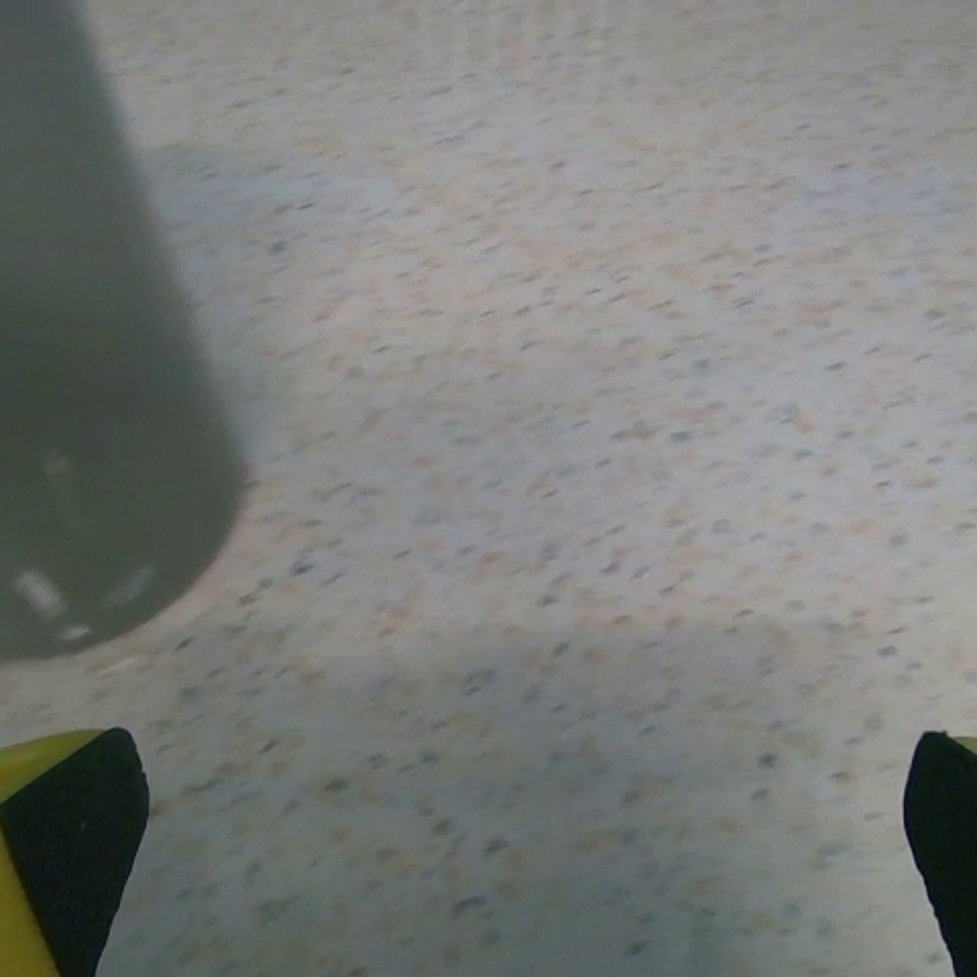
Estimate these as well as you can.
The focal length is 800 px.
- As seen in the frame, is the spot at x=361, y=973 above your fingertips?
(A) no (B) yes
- A
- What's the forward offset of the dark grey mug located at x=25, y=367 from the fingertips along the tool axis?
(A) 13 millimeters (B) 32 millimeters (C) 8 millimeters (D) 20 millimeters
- B
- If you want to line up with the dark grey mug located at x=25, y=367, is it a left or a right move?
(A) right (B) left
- B
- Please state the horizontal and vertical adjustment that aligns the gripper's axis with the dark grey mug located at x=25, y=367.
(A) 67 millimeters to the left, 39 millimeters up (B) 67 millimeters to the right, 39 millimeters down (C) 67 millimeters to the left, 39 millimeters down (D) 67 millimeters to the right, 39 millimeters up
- A
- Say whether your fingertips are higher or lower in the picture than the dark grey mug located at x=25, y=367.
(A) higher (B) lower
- B
